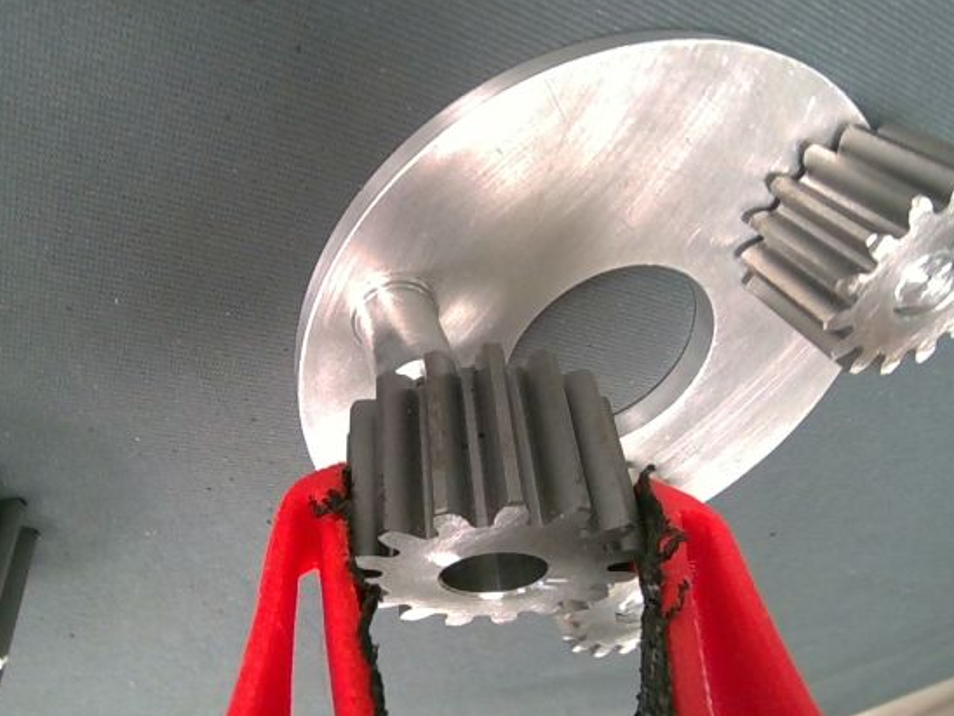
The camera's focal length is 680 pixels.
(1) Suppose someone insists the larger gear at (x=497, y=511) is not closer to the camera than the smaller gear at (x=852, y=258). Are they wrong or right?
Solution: wrong
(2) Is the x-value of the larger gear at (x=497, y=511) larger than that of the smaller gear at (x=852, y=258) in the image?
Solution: no
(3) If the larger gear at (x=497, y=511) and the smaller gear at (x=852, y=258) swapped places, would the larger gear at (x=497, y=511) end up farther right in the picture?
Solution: yes
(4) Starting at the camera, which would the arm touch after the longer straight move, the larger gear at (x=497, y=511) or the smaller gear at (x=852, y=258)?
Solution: the smaller gear
